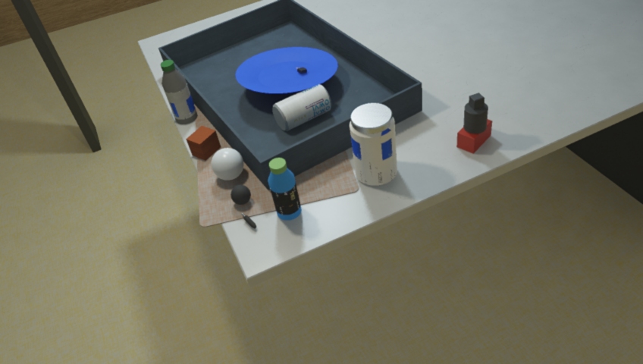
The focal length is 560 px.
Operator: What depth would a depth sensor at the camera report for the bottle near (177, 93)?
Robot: 129cm.
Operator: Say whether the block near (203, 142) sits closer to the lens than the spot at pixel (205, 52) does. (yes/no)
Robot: Yes.
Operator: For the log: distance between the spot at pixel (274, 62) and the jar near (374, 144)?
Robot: 50cm.
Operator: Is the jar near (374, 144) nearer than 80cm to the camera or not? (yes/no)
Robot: No.
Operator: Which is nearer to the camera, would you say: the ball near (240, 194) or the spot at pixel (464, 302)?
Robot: The ball near (240, 194).
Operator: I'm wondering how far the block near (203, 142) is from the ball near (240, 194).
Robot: 19cm.
